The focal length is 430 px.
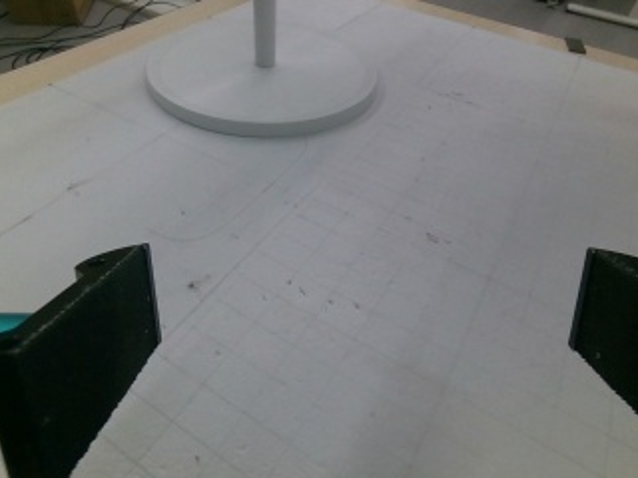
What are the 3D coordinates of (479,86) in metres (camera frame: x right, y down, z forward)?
(0.161, -0.153, 0.432)

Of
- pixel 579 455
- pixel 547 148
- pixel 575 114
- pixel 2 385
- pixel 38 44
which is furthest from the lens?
pixel 38 44

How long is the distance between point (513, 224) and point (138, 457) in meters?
0.254

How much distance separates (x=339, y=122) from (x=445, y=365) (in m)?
0.217

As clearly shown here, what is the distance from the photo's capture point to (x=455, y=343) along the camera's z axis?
0.222 metres

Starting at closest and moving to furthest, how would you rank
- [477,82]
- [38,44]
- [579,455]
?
[579,455]
[477,82]
[38,44]

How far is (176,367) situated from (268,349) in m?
0.043

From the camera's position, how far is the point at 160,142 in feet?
1.060

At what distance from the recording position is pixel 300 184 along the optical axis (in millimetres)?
301

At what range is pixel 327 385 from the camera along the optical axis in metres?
0.201

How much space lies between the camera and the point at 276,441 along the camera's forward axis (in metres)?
0.182

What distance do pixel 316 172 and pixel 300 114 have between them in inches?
2.36

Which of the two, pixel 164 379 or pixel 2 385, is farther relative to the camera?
pixel 164 379

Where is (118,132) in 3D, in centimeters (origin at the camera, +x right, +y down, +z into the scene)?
(-15.1, -8.1, 32.7)

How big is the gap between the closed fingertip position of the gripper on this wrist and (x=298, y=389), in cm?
10.7

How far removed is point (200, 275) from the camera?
239 millimetres

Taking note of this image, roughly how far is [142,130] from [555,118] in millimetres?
363

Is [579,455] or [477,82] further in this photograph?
[477,82]

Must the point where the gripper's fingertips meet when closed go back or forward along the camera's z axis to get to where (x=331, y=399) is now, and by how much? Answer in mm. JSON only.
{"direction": "forward", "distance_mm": 83}

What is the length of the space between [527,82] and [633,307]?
17.71 inches

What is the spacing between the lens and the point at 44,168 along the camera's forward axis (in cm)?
29.3

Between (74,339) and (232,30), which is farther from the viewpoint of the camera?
(232,30)

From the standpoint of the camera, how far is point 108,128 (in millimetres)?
330

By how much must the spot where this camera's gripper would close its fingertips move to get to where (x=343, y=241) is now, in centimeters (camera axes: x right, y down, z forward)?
(0.5, -0.6, 15.2)

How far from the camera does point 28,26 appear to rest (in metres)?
1.955

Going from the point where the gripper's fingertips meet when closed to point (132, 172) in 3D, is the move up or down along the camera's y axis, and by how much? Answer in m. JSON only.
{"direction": "up", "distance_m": 0.053}

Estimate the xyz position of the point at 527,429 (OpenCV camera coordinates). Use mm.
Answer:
(94, 86, 193)
